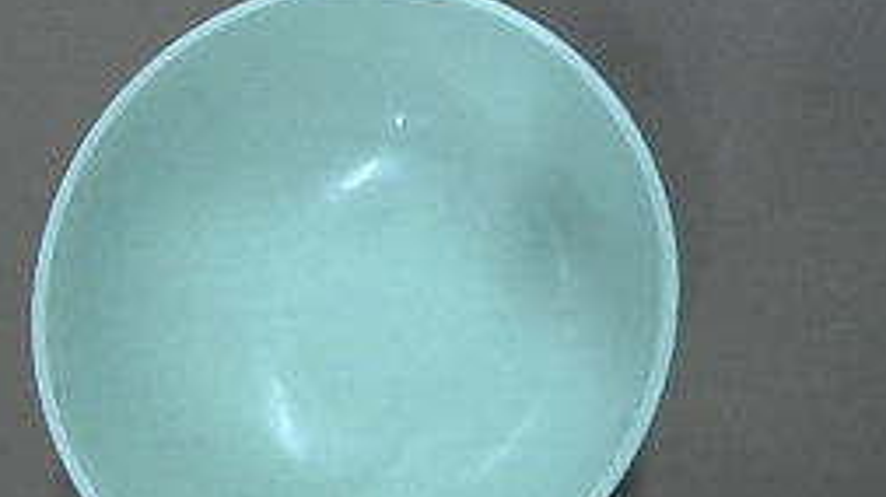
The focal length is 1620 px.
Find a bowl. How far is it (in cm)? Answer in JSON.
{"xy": [351, 302], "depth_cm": 37.9}
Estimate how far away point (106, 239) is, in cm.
35.0
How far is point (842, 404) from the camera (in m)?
0.365
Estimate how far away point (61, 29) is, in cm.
41.0
